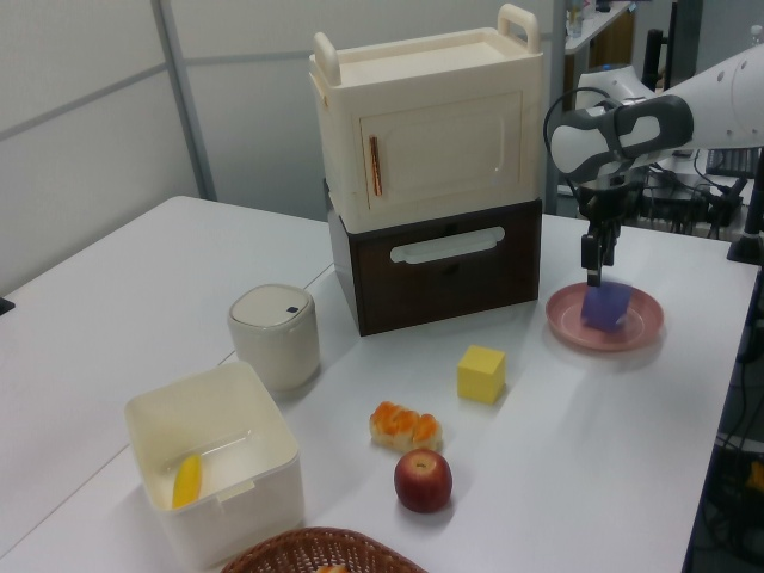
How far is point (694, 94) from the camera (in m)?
0.820
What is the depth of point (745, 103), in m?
0.760
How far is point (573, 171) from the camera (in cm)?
101.1
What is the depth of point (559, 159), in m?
1.022
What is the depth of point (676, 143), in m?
0.850
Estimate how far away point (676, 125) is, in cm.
83.4
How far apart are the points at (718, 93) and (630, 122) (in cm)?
11.3
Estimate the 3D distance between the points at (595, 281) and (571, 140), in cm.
30.4
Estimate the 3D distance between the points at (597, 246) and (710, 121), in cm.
36.4
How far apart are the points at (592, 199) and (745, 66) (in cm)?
40.6
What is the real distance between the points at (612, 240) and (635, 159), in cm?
25.6
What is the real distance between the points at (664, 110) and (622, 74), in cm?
23.3
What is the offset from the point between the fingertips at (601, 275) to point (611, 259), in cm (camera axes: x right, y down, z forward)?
2.4, -2.7, 1.7
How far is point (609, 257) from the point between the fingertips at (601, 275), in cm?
4.1
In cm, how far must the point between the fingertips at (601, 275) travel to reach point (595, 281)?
5.1
